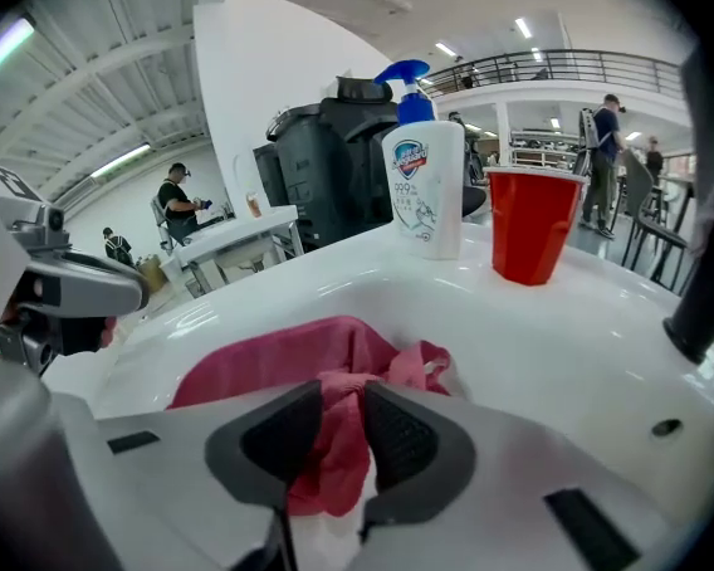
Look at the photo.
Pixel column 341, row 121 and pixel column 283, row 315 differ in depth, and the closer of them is pixel column 283, row 315.
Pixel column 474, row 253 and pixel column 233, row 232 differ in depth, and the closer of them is pixel column 474, row 253.
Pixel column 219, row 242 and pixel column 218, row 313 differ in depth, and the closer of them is pixel column 218, row 313.
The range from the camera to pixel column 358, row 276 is 0.174 meters.
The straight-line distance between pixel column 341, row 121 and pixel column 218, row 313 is 1.070 meters.
